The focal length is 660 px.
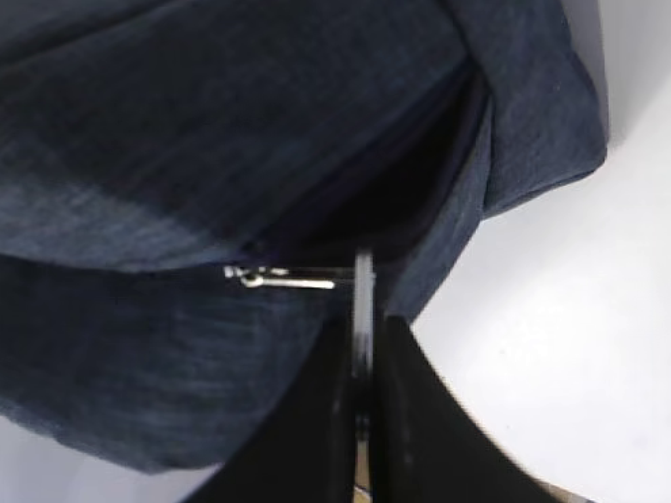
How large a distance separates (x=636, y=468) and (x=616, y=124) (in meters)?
0.16

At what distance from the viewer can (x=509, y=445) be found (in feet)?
1.14

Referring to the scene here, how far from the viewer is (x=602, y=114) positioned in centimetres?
22.6

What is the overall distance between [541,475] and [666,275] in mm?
146

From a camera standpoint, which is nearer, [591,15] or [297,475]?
[297,475]

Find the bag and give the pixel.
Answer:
(205, 98)

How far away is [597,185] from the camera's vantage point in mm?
240

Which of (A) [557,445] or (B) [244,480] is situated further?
(A) [557,445]

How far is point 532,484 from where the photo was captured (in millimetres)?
70

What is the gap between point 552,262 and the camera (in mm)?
271

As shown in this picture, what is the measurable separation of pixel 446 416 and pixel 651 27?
0.561 ft

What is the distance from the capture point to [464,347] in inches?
13.22

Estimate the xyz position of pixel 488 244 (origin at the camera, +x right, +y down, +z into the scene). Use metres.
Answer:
(0.068, -0.003, 0.291)

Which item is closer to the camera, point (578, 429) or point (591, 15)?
point (591, 15)

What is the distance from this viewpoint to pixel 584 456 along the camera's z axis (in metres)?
0.31

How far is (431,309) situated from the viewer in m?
0.34

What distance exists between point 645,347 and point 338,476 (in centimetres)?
22.1

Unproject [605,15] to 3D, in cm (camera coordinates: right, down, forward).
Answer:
(8.8, -7.7, 21.1)
